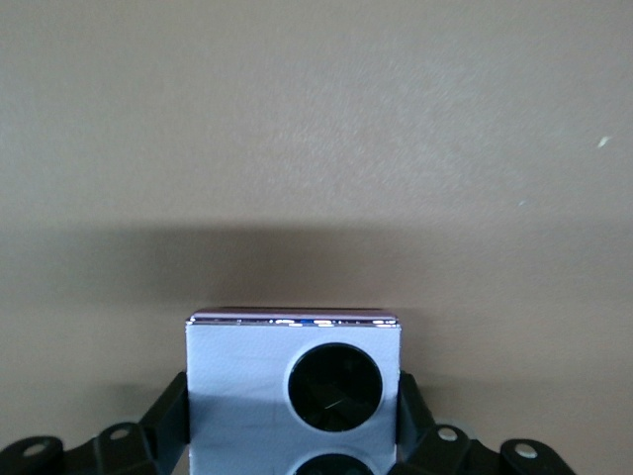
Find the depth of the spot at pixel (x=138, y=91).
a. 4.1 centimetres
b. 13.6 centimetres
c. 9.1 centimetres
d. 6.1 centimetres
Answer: b. 13.6 centimetres
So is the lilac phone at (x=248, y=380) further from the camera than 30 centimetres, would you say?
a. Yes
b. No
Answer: b. No
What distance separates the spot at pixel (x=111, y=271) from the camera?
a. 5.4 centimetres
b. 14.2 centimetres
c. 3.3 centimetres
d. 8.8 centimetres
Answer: b. 14.2 centimetres
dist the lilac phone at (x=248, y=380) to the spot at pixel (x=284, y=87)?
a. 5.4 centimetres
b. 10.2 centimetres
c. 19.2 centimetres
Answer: b. 10.2 centimetres
